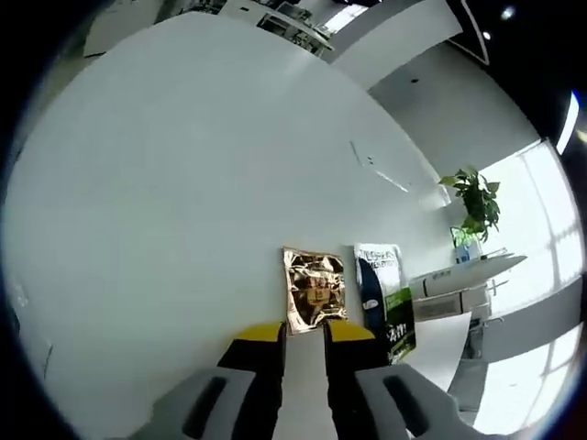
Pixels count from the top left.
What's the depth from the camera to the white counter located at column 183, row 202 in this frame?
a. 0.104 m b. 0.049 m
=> a.
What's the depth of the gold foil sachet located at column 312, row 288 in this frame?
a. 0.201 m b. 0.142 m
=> b.
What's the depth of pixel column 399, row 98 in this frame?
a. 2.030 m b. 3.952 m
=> a.
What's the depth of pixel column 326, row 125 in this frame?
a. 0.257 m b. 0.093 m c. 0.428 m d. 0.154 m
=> a.
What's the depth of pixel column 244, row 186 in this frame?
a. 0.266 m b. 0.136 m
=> b.
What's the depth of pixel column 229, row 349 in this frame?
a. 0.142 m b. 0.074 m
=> b.
